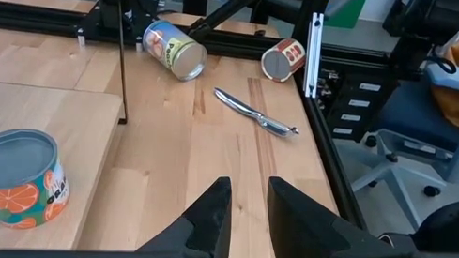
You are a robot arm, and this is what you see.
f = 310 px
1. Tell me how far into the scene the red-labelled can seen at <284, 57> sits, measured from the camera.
53.7 cm
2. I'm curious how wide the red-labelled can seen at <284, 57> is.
5.9 cm
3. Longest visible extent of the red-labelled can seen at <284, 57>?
8.4 cm
